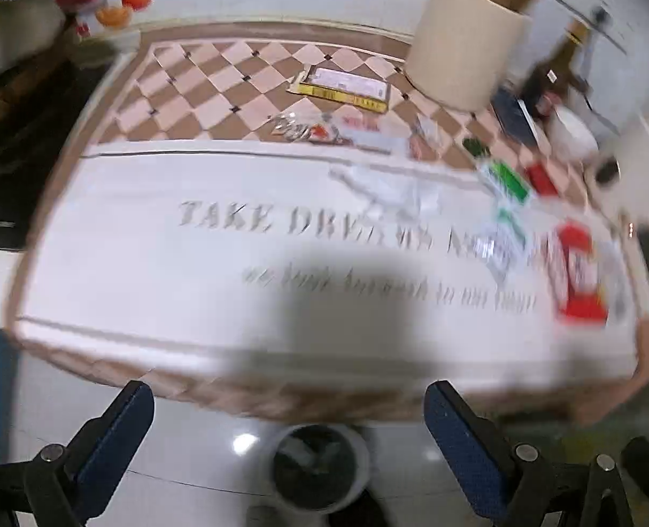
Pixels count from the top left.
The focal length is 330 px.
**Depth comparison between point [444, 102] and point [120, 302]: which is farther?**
point [444, 102]

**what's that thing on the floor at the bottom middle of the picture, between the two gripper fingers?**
it looks like a round bin with a pale rim and a dark inside.

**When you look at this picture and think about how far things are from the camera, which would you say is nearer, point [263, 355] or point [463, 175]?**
point [263, 355]

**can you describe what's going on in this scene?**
a gripper is held over a table or counter with a checkered top and a big white printed mat or cloth on it. a few packets and wrappers are scattered around the far and right sides, along with a cream container and a dark bottle. below the near edge there's a shiny pale tiled floor.

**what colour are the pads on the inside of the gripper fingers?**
dark blue

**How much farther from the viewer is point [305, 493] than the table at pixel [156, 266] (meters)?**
0.412

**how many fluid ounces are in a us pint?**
there are 16 us fluid ounces in a us pint.

